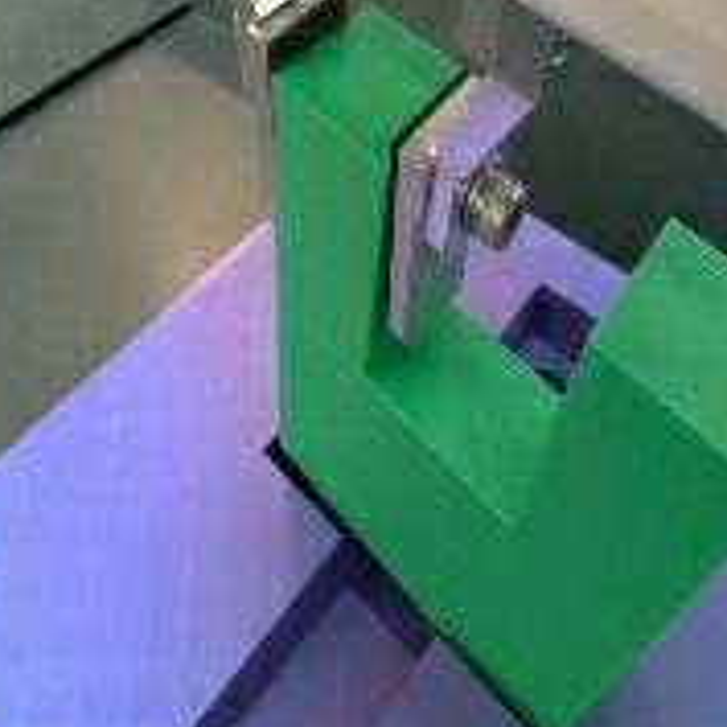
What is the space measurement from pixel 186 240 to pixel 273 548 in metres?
0.189

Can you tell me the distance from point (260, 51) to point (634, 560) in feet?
0.330

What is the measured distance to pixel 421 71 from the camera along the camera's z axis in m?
0.131

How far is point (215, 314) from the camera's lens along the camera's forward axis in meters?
0.234

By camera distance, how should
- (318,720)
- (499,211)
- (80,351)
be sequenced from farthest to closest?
(80,351) → (318,720) → (499,211)

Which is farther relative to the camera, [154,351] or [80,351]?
[80,351]

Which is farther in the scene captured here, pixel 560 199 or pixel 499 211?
pixel 560 199

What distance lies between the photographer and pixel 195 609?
175mm

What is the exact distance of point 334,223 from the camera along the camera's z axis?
0.133 m

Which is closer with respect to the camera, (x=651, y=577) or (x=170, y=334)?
(x=651, y=577)

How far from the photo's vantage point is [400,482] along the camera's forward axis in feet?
0.523

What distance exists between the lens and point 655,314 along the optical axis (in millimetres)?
106

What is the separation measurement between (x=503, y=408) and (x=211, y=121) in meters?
0.299

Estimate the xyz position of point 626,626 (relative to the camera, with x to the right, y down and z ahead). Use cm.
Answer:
(5.0, 3.8, 12.4)

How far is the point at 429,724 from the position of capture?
161 millimetres

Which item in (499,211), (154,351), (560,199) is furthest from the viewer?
(560,199)

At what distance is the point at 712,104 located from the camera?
0.223ft

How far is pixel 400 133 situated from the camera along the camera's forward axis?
12.1 centimetres

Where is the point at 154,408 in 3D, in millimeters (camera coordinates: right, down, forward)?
(-70, 11, 211)

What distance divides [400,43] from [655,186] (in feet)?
0.705

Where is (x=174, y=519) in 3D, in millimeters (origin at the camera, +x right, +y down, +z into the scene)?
(-57, 35, 190)

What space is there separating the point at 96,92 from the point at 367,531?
1.099 ft

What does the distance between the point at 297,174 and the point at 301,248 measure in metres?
0.015
